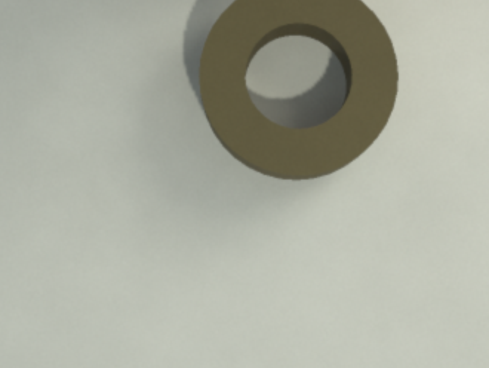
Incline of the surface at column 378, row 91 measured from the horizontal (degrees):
0
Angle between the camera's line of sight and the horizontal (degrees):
86
